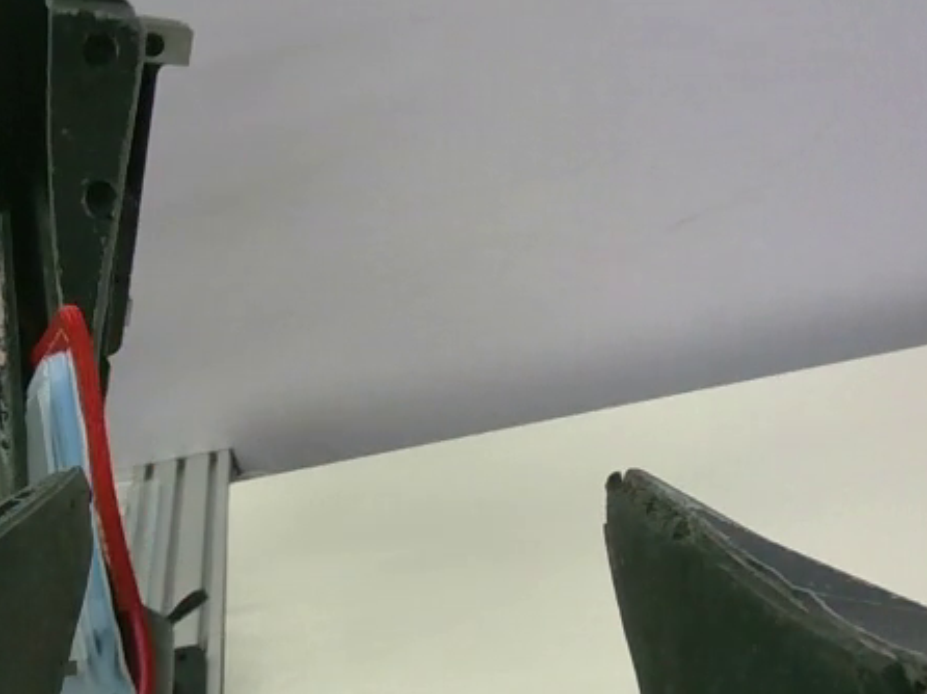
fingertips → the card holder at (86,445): 5.0cm
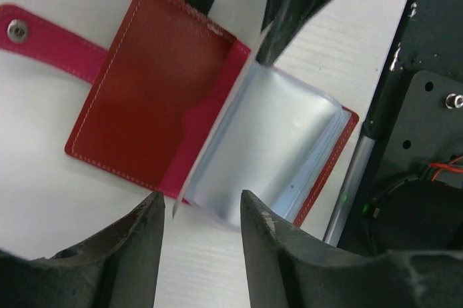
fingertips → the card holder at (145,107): 6.1cm
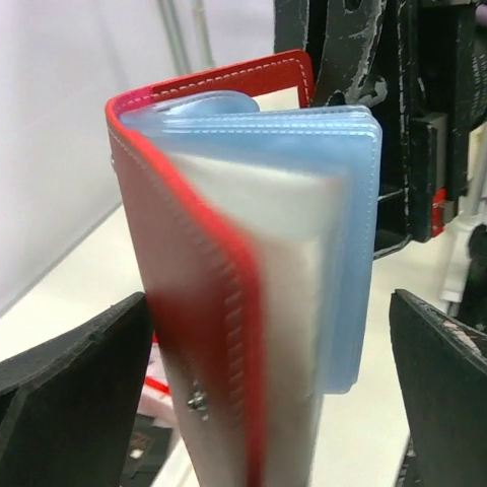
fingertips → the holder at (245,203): 7.2cm
